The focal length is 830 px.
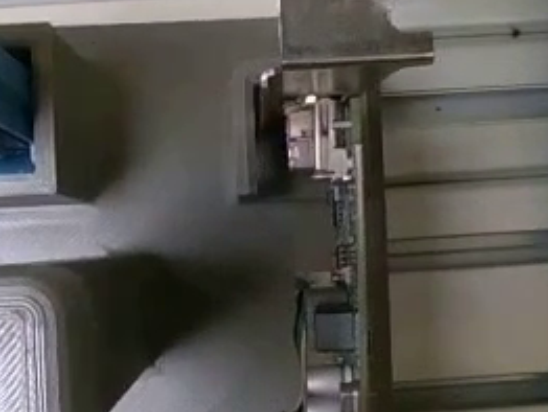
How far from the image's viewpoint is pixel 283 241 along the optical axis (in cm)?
22.0

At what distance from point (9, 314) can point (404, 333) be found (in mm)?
161

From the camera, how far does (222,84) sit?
223mm

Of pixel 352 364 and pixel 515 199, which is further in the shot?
pixel 515 199

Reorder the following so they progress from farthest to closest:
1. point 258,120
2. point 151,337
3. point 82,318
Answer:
1. point 151,337
2. point 258,120
3. point 82,318

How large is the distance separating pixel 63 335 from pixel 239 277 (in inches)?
5.42

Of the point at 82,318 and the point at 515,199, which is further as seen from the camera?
the point at 515,199

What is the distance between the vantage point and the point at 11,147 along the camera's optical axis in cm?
18.1

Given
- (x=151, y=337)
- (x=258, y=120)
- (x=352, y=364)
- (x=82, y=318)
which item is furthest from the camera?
(x=151, y=337)

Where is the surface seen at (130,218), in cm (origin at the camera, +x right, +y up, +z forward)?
(-3.8, -0.3, 21.9)

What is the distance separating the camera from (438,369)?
0.742 ft

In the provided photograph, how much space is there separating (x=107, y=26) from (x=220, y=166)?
49 mm

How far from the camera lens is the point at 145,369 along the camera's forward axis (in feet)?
0.697

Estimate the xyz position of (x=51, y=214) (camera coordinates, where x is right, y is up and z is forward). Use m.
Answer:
(-0.059, -0.002, 0.219)

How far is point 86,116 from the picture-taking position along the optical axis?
0.209 metres

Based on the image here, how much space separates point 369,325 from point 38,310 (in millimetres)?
76

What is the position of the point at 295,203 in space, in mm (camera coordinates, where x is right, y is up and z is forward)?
(6, 0, 221)

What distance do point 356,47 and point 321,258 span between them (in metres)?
0.100

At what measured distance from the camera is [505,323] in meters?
0.227

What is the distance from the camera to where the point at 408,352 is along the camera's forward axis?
226 mm

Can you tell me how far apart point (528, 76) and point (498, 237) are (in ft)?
0.148

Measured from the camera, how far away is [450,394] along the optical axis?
0.226 metres
